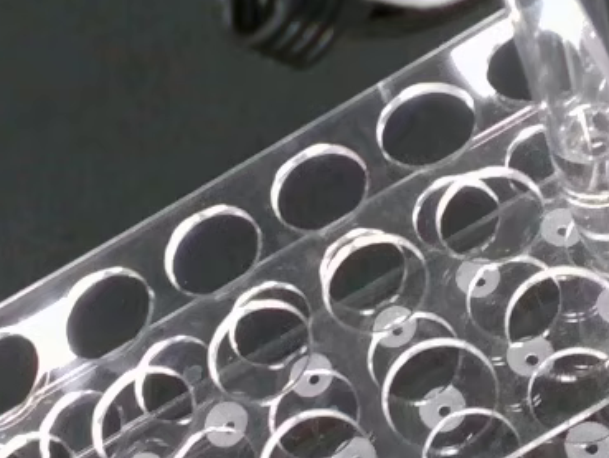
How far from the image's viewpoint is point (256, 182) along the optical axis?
199 mm

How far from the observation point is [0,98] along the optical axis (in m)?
0.340

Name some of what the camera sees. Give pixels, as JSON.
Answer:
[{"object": "test tube", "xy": [576, 83]}]

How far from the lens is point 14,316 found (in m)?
0.199

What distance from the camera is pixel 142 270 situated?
19.8 cm

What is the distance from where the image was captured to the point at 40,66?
0.341 m

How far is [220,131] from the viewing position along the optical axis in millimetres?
305

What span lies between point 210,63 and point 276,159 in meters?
0.129

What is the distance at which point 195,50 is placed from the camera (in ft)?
1.065

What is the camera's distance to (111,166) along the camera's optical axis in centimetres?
31.1

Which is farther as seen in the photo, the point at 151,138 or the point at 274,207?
the point at 151,138

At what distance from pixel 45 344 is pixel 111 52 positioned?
0.160 metres

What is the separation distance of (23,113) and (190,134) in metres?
0.063

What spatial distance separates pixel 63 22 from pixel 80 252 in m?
0.094

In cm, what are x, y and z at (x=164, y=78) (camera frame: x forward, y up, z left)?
(32.3, 4.8, 4.4)

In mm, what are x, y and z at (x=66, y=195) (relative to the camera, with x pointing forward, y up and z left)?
(310, 10, 72)

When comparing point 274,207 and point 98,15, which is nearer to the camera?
point 274,207

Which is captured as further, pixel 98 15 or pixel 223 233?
pixel 98 15
